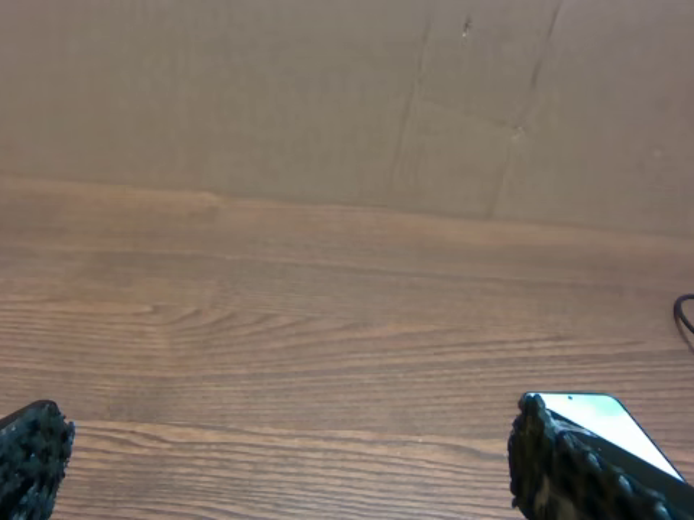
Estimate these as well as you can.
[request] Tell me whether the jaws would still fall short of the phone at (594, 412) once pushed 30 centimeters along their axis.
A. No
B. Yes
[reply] A
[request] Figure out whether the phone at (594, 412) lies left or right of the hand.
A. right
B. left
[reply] A
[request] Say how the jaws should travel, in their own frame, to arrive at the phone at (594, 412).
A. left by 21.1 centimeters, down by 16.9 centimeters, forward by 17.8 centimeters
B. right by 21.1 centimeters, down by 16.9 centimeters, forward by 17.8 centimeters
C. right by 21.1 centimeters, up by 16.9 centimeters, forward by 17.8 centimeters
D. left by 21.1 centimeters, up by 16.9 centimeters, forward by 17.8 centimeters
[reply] B
